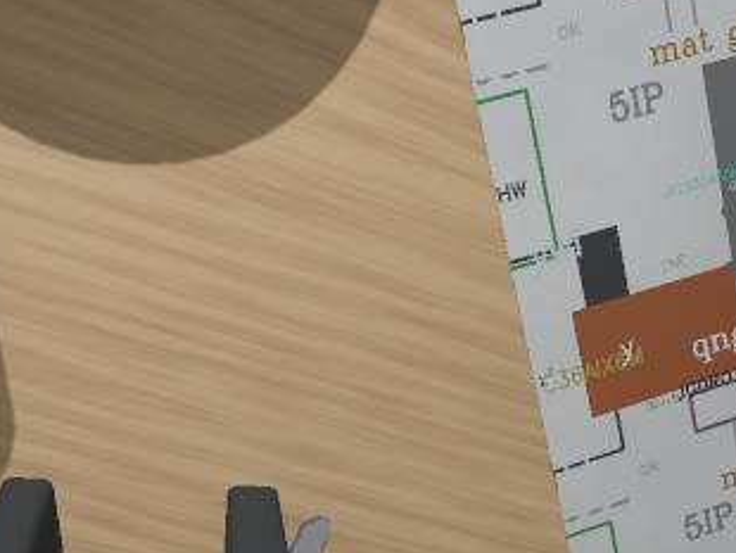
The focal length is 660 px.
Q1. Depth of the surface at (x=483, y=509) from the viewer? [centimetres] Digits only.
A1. 15.3

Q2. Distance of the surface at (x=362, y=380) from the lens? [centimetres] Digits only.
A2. 14.4

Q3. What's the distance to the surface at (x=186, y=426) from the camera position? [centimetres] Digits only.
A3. 12.9

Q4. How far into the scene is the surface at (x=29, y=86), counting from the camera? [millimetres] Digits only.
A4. 122

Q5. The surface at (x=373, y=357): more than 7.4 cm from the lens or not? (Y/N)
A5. Y

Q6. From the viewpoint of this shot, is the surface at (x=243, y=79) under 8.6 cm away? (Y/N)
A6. N

